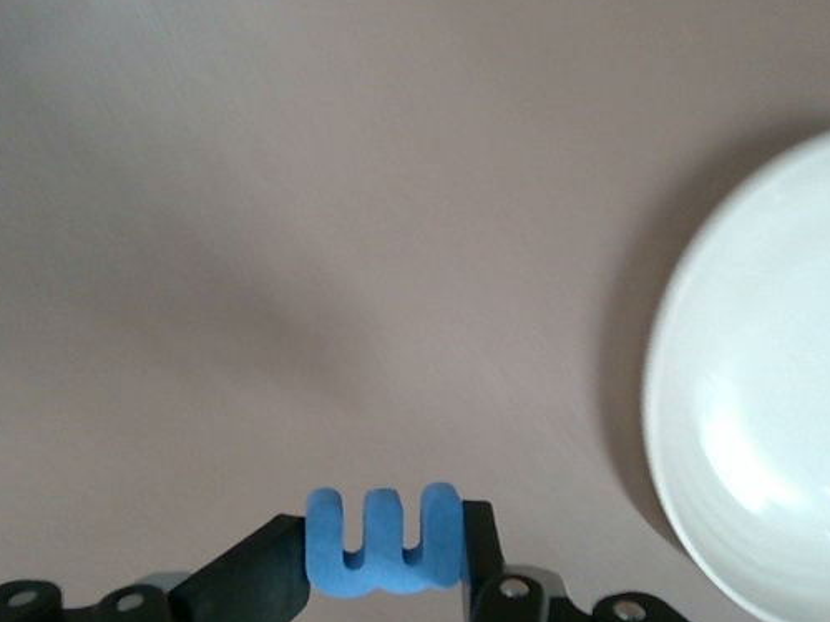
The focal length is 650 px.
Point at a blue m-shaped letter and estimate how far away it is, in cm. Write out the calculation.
Pixel: (380, 543)
Endpoints: (382, 488), (388, 592)
Span in pixels = √((388 - 382)² + (592 - 488)²) = 104 px
Physical span ≈ 2.4 cm
Depth = focal length × physical span / span in pixels = 650 × 2.4 / 104 = 15.0 cm
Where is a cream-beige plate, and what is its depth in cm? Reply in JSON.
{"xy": [810, 393], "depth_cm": 25.9}
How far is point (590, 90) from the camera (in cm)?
24.6
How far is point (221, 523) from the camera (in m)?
0.24
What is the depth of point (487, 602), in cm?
11.2
